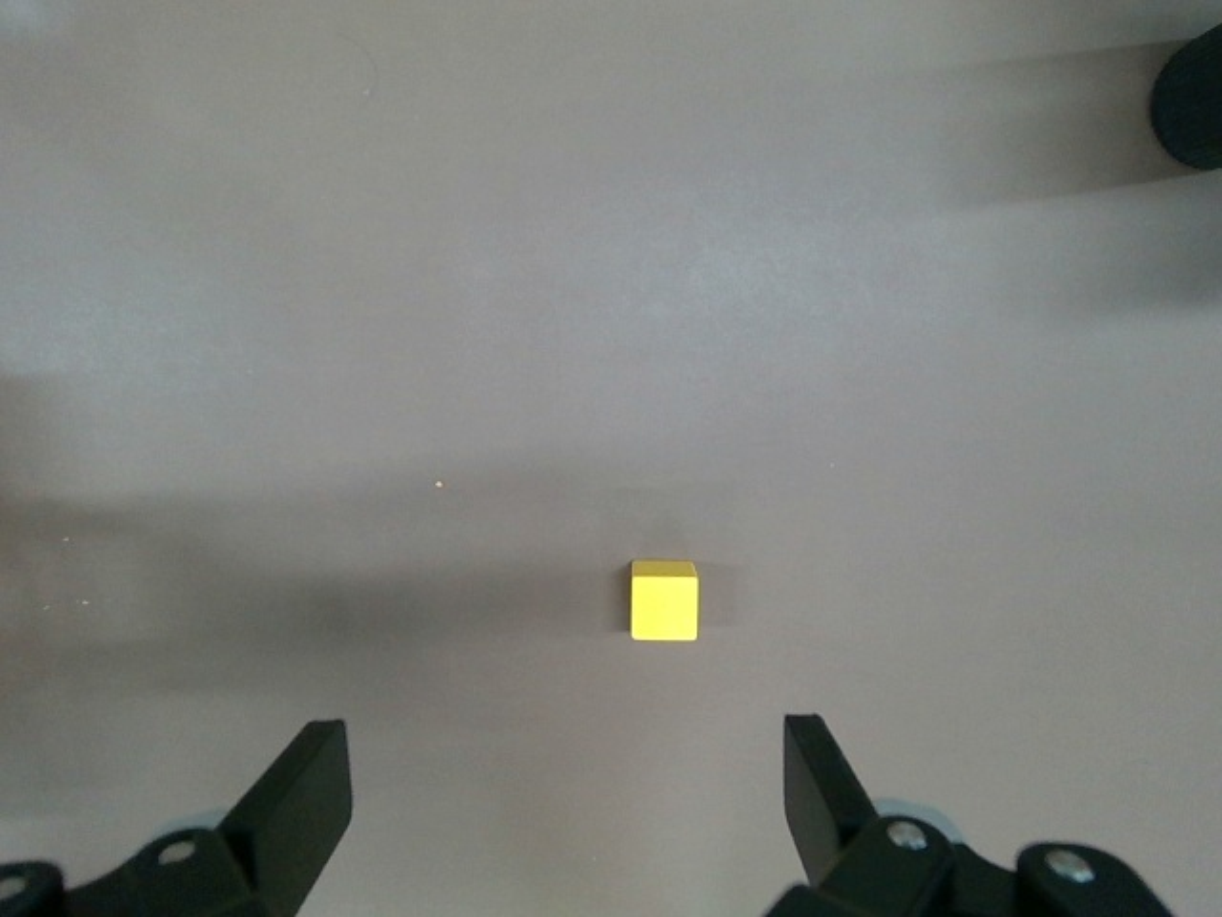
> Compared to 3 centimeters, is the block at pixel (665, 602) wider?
Yep
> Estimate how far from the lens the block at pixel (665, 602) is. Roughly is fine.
~0.54 meters
